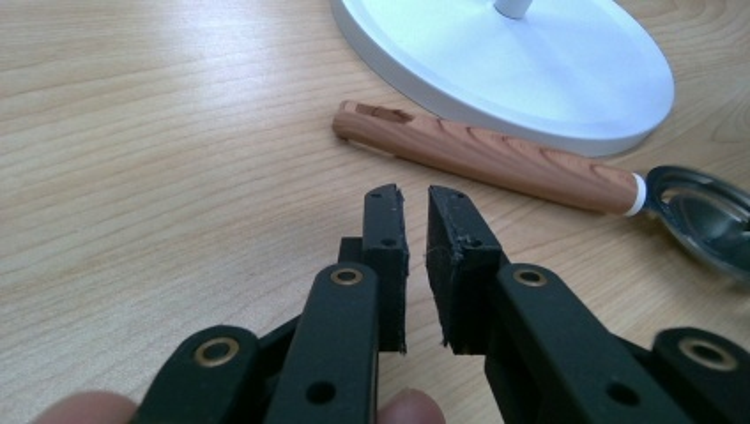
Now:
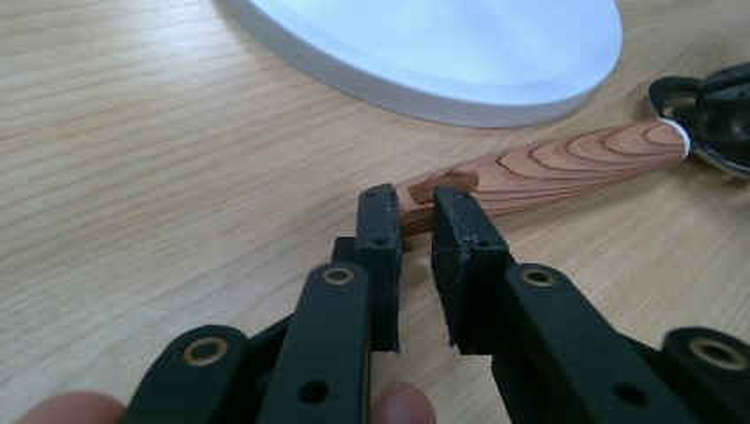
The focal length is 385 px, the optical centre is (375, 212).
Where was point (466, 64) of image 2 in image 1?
[546, 105]
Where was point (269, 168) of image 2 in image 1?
[402, 175]
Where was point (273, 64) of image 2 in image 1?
[396, 98]
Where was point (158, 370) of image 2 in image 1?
on the gripper
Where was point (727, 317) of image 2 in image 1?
out of view
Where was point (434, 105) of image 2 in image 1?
[524, 135]
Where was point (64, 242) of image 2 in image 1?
[268, 216]
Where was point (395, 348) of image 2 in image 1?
on the gripper
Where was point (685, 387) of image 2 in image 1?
on the gripper
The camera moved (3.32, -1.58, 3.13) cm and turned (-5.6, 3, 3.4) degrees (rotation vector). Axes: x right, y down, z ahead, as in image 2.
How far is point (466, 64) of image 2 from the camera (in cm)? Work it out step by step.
Match in image 1: (546, 105)
Lens distortion: small
Corrected for the turn = (546, 105) rotated by (5.6, -3, -3.4) degrees = (520, 56)
Disparity in x = 520 − 466 = 54 px
Pixels from centre = 520 − 375 = 145 px
Depth = (focal length × move right − pixels from centre × move ahead) ÷ disparity = (385 × 3.32 − 145 × 3.13) ÷ 54 = (1278.2 − 453.85) ÷ 54 = 824.35 ÷ 54 = 15.3 cm
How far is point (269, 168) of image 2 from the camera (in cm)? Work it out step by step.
Match in image 1: (402, 175)
Lens distortion: small
Corrected for the turn = (402, 175) rotated by (5.6, -3, -3.4) degrees = (379, 136)
Disparity in x = 379 − 269 = 110 px
Pixels from centre = 379 − 375 = 4 px
Depth = (focal length × move right − pixels from centre × move ahead) ÷ disparity = (385 × 3.32 − 4 × 3.13) ÷ 110 = (1278.2 − 12.52) ÷ 110 = 1265.68 ÷ 110 = 11.5 cm
